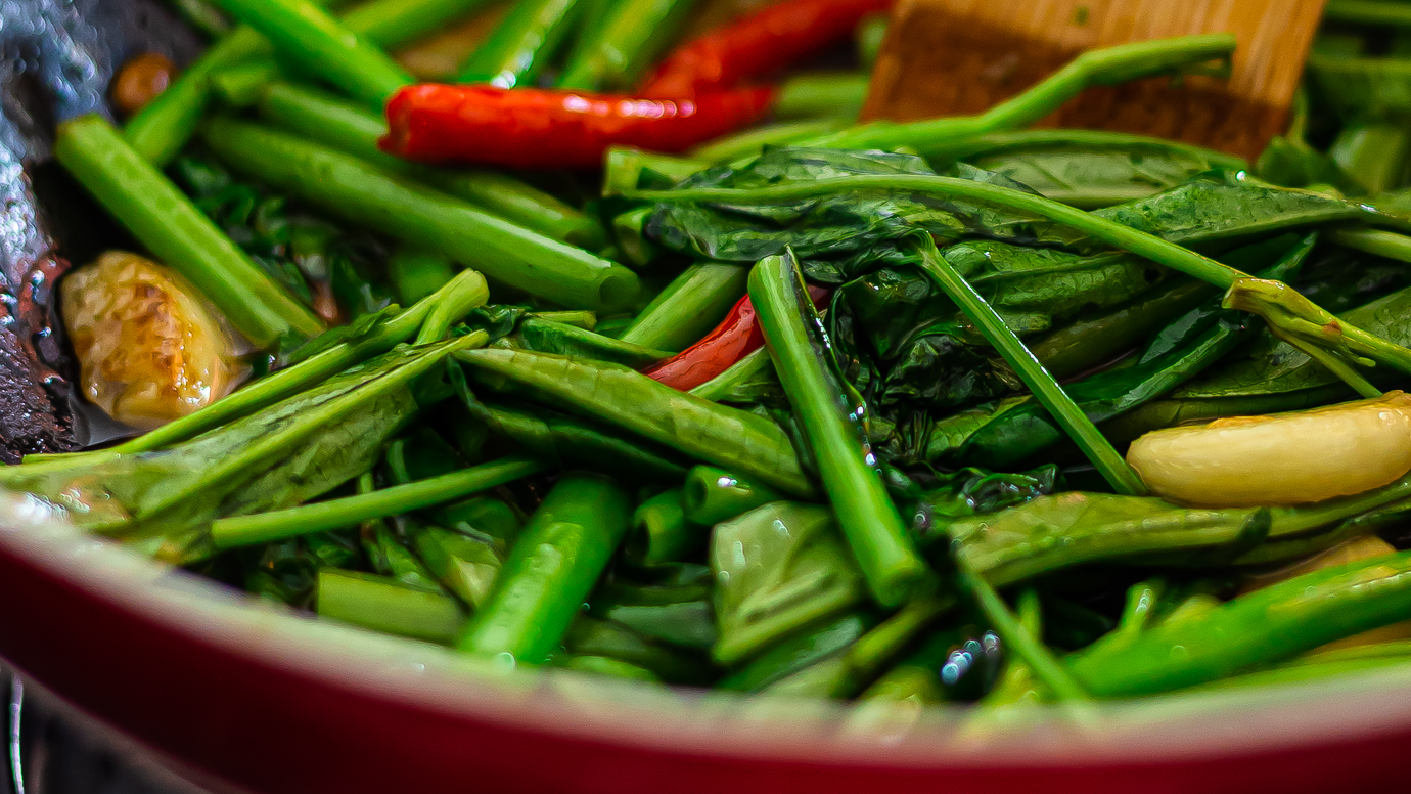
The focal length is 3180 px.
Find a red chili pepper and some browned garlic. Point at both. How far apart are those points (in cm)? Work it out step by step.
Red chili pepper: at (556, 124), depth ≈ 42.8 cm
Browned garlic: at (147, 341), depth ≈ 39.6 cm
Difference in the image plane ≈ 5.5 cm
Depth difference = 42.8 - 39.6 = 3.2 cm
Total distance = √(difference in the image plane² + depth difference²) = √(5.5² + 3.2²) = 6.4 cm
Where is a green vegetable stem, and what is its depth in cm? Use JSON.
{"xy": [1296, 616], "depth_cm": 34.1}
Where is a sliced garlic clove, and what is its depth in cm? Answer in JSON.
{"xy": [1288, 453], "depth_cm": 36.2}
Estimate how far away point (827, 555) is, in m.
0.348
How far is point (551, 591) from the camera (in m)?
0.349
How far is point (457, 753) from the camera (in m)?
0.272
